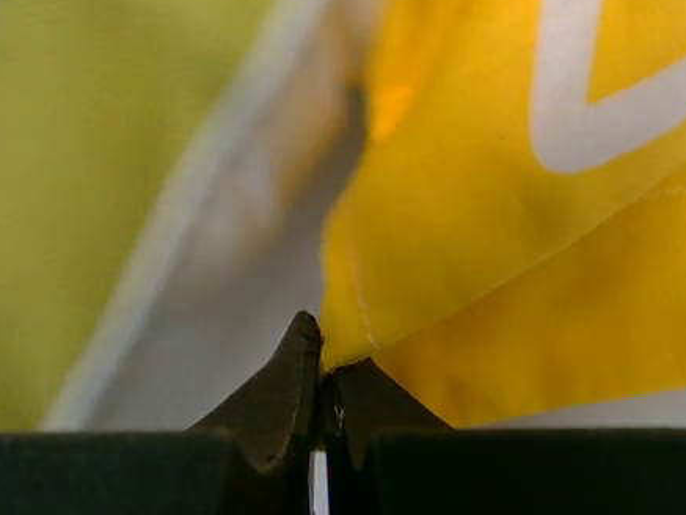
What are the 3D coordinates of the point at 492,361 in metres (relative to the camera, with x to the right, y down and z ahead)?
(0.038, 0.027, 0.161)

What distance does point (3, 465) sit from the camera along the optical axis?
3.2 cm

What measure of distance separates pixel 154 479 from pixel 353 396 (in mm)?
63

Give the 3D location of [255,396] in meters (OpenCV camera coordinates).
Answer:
(-0.013, 0.021, 0.093)

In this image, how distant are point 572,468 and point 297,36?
12.4cm

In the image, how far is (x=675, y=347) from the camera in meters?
0.155

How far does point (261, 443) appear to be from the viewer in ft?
0.246

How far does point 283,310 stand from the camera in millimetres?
177

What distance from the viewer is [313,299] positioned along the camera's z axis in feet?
0.578

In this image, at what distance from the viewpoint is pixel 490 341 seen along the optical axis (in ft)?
0.531

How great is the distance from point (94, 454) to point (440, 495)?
0.018 m

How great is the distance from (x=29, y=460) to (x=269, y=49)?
0.121 m

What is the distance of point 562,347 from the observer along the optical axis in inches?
6.30

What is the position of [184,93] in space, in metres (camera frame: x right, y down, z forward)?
(-0.037, -0.038, 0.141)

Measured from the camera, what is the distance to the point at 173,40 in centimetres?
13.8

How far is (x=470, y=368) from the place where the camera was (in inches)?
6.32

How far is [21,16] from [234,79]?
2.07 inches

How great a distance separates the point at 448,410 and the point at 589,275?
5.1cm
